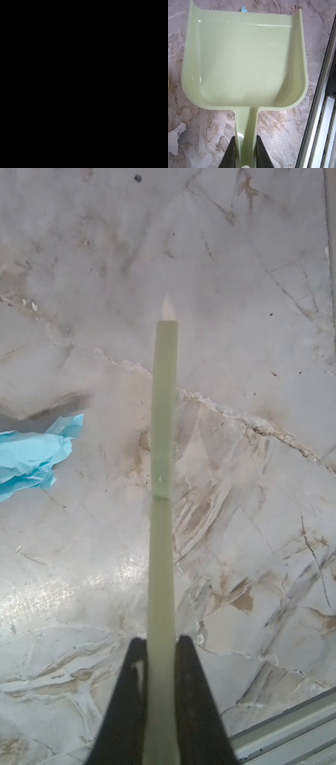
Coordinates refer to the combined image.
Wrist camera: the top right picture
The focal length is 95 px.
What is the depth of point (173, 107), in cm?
24.6
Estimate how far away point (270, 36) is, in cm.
12.3
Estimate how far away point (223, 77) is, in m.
0.117
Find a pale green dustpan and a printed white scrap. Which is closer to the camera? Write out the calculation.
Pale green dustpan: pixel (243, 61), depth ~ 11.9 cm
Printed white scrap: pixel (170, 139), depth ~ 20.7 cm
Comparison: 11.9 < 20.7
Answer: pale green dustpan
